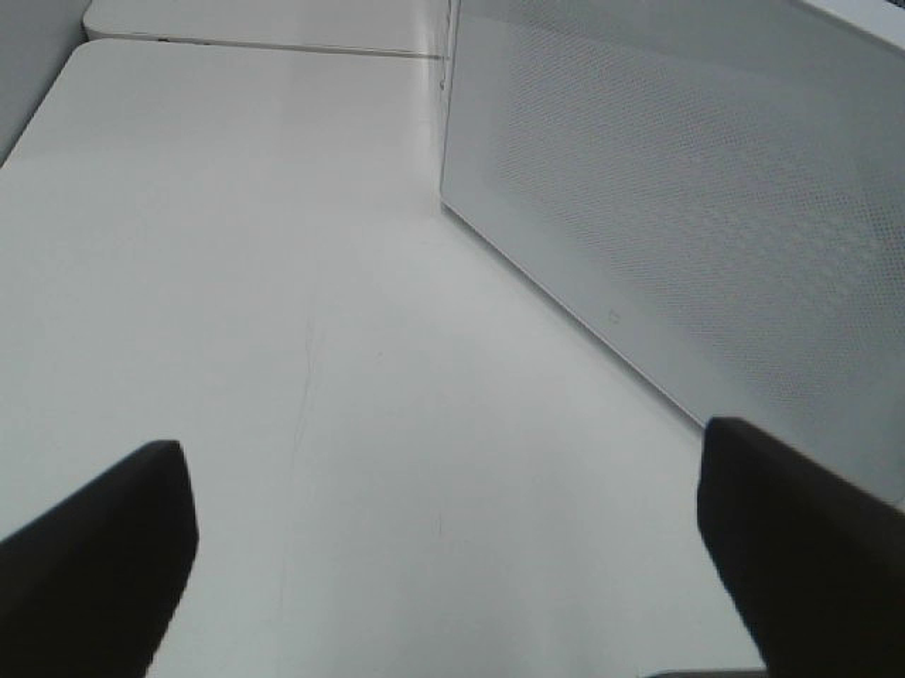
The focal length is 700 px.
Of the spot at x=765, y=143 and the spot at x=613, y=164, the spot at x=613, y=164 is lower.
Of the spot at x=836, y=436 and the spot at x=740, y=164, the spot at x=836, y=436 is lower.
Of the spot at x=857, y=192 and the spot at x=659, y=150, the spot at x=857, y=192 is higher.
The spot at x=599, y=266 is 2 inches above the work surface.
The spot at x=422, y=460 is 0 inches above the work surface.
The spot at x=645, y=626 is 0 inches above the work surface.
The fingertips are 10 inches off the work surface.
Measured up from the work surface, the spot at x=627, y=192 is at 5 inches.
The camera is 14 inches above the work surface.
